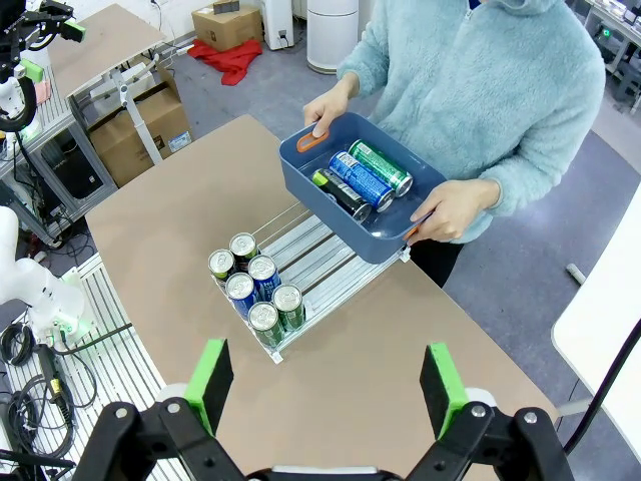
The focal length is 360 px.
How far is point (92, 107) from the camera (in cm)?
209.5
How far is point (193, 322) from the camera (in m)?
0.75
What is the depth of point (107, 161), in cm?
181.2
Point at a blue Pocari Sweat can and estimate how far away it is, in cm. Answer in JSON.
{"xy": [241, 290], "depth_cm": 62.7}
